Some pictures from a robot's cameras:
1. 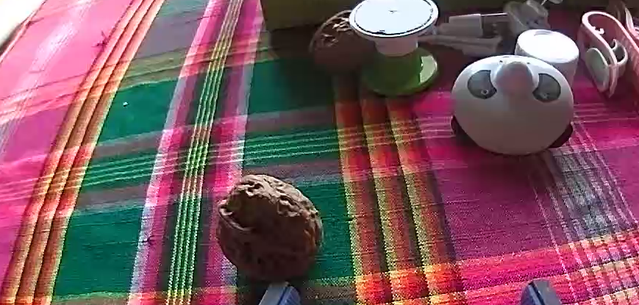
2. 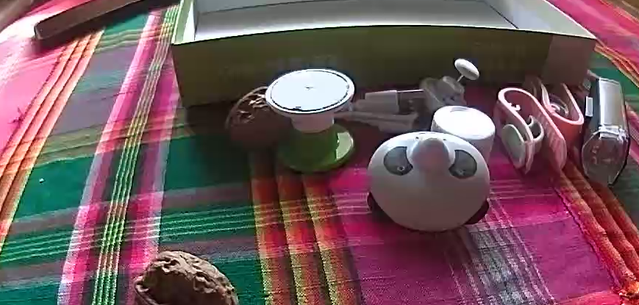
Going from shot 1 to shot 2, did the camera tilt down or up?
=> up
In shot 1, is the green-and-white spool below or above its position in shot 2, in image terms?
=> above
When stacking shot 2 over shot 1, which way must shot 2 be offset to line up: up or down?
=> up
